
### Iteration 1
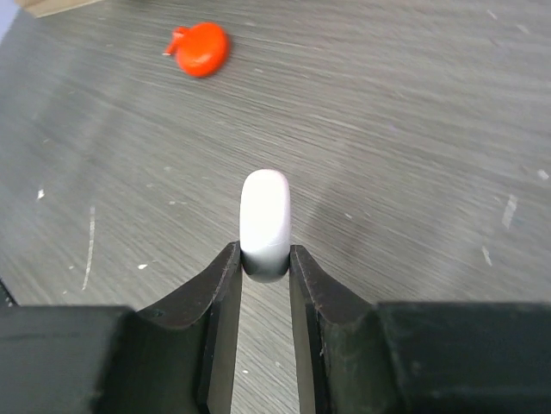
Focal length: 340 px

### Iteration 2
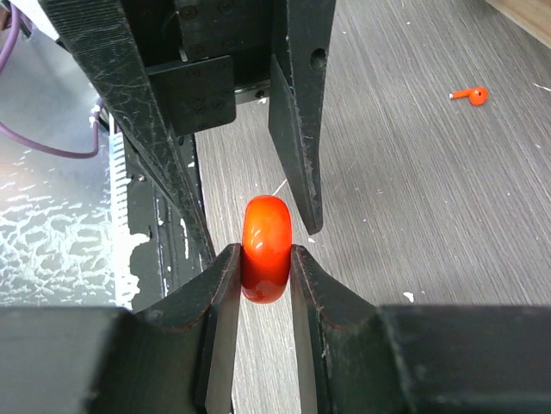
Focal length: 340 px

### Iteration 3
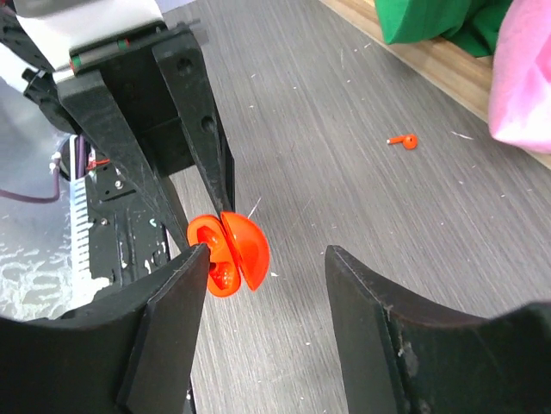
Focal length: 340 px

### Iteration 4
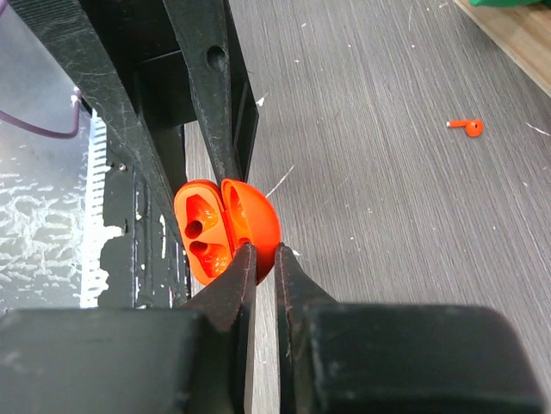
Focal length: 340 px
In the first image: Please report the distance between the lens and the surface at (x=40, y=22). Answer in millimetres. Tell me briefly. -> About 490 millimetres from the camera.
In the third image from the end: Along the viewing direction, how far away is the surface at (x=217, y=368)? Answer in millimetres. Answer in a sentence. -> The camera is 83 millimetres from the surface at (x=217, y=368).
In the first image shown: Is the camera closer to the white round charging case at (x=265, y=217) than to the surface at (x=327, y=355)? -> no
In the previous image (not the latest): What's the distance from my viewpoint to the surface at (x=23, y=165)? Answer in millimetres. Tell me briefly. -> About 516 millimetres from the camera.
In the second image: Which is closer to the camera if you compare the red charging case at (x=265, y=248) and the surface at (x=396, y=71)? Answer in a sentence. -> Pretty sure it's the red charging case at (x=265, y=248).
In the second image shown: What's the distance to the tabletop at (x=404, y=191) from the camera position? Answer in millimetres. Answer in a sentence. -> The camera is 337 millimetres from the tabletop at (x=404, y=191).
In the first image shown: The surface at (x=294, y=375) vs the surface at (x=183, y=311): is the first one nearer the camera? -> no
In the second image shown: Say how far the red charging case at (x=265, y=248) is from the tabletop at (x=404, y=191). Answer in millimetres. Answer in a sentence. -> My estimate is 248 millimetres.
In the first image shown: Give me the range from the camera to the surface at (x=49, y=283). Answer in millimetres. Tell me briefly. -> Close to 326 millimetres.
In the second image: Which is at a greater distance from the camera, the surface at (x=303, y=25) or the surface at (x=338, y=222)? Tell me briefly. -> The surface at (x=338, y=222), I'd say.
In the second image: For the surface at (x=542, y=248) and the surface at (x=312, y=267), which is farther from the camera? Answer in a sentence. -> The surface at (x=542, y=248) is deeper.
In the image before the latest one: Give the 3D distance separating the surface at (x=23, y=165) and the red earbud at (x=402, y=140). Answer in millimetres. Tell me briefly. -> Roughly 550 millimetres in a straight line.
